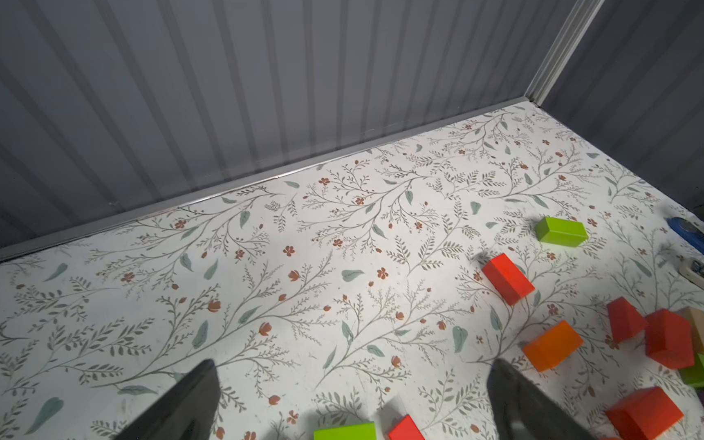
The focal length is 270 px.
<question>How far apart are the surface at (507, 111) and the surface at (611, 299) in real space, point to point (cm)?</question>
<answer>45.2cm</answer>
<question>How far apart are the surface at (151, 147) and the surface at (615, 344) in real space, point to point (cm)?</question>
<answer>69.2cm</answer>
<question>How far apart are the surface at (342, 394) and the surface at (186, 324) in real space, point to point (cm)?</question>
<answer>20.4cm</answer>
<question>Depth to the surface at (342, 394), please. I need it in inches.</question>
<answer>12.1in</answer>
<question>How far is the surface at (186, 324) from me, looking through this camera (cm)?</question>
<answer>33.8cm</answer>
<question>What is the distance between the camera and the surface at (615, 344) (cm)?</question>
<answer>36.4cm</answer>
